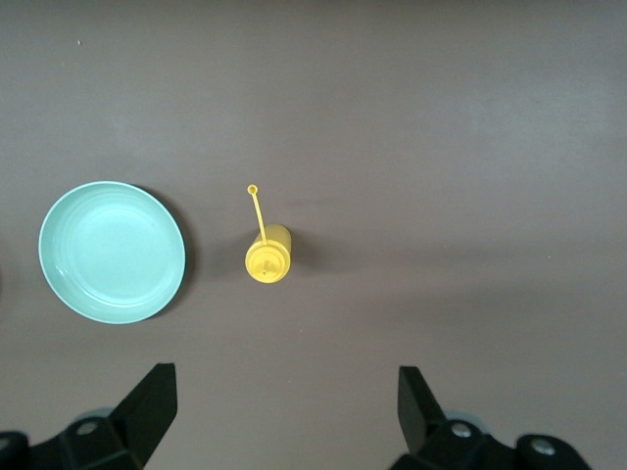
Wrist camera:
the mint-green plate - width: 19.6 cm.
